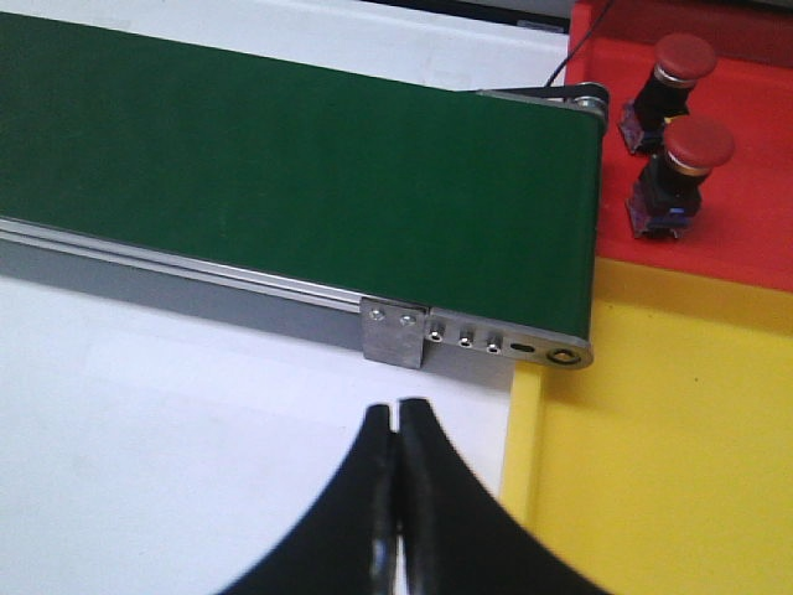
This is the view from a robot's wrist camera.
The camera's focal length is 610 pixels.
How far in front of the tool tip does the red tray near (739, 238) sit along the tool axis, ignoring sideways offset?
I'd say 11.4 inches.
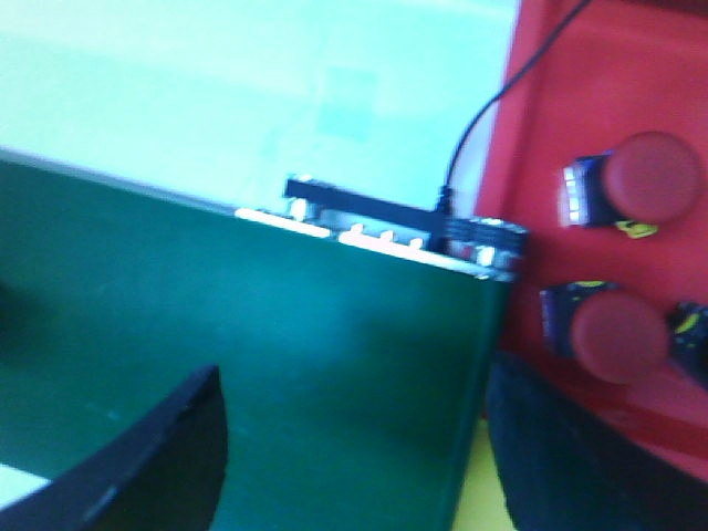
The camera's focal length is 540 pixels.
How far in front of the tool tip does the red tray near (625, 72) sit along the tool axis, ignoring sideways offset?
I'd say 8.4 inches.
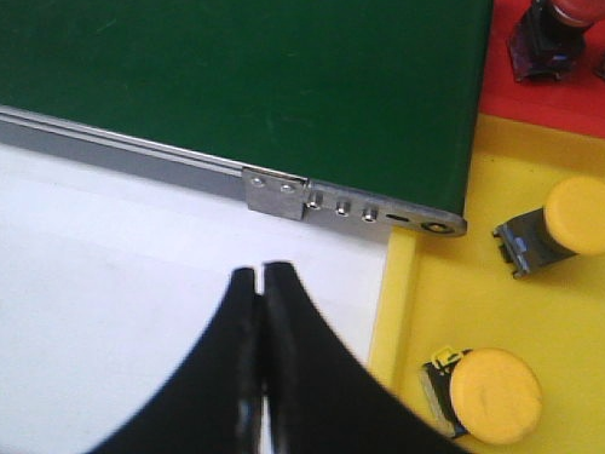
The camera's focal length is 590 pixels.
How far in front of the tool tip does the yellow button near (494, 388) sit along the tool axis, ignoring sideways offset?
I'd say 4.1 inches.
